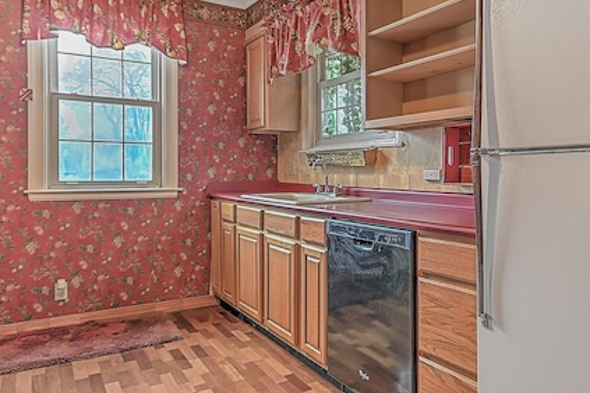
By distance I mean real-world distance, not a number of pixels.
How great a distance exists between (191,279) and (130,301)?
47cm

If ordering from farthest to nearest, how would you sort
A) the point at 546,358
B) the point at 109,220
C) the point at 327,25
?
the point at 109,220
the point at 327,25
the point at 546,358

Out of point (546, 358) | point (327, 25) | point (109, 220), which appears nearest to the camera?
point (546, 358)

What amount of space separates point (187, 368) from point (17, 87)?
216 cm

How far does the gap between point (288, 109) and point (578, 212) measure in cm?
287

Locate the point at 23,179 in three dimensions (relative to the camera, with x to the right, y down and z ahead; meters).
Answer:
(-1.81, -0.12, 3.23)

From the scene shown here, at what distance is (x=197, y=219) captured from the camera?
3826 millimetres

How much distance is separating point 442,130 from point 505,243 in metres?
1.29

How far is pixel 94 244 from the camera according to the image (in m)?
3.46

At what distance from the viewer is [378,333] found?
6.45 feet

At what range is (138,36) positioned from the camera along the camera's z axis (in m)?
3.38

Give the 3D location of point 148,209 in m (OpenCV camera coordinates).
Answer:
(-1.11, 0.09, 3.63)

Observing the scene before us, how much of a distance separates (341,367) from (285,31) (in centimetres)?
230

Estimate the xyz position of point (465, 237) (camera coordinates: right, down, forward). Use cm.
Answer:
(59, 14, 154)

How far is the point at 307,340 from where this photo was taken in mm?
2506

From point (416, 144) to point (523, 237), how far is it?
5.01 feet

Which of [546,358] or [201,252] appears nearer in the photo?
[546,358]

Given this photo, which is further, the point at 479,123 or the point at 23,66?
the point at 23,66

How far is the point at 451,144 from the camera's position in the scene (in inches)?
90.6

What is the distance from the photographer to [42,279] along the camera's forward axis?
3.32 m

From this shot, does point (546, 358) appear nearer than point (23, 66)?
Yes

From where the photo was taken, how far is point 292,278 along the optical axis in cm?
261

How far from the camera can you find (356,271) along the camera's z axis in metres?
2.08
